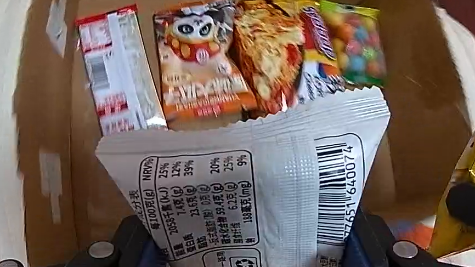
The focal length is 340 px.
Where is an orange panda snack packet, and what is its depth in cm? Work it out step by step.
Location: (201, 83)
Edge pixels: (188, 4), (212, 117)
Span in the image = √((212 - 188)² + (117 - 4)²) = 116 px
Physical span ≈ 10.0 cm
Depth = focal length · physical span / span in the image = 340 · 10.0 / 116 = 29.3 cm
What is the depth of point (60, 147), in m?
0.218
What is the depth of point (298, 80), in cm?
27.8
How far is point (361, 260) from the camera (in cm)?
7.4
